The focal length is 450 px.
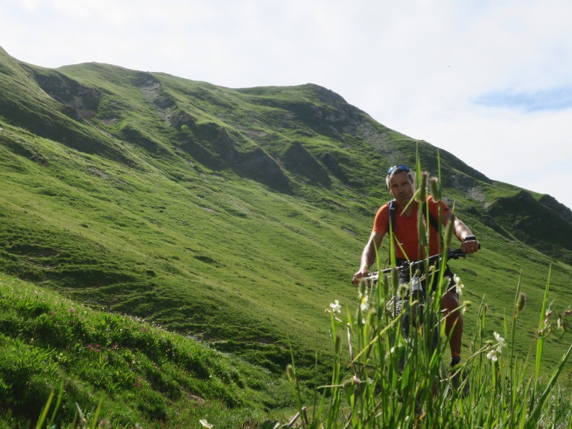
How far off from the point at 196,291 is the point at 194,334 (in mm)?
6997

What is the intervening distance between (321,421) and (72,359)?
9982 mm

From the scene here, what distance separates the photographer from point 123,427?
885 centimetres

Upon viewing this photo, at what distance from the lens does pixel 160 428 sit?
34.0 ft

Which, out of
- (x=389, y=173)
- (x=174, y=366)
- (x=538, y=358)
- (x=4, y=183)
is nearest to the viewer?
(x=538, y=358)

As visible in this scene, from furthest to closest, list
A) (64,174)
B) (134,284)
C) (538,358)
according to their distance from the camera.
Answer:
1. (64,174)
2. (134,284)
3. (538,358)

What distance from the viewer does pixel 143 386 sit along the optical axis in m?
11.9

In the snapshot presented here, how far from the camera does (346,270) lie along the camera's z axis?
2760 inches

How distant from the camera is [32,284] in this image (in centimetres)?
2816

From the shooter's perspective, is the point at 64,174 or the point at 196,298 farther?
the point at 64,174

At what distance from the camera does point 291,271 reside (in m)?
63.0

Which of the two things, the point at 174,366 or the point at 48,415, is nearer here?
the point at 48,415

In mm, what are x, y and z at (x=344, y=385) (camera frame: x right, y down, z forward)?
(179, 523, 1370)

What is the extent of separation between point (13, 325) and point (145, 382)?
12.5 feet

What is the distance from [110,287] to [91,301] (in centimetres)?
258

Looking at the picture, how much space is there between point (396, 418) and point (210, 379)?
603 inches

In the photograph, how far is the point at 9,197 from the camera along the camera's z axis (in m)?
46.9

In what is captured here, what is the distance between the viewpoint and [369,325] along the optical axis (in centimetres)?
174

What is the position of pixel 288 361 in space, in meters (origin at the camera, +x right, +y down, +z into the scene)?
(0.17, 9.33, 28.37)

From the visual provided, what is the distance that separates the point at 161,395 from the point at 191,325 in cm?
1733

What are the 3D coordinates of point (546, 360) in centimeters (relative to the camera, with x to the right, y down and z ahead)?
(2810, 1580, 4845)

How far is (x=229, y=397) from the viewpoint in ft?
53.3

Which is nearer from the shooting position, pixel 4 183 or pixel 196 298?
pixel 196 298
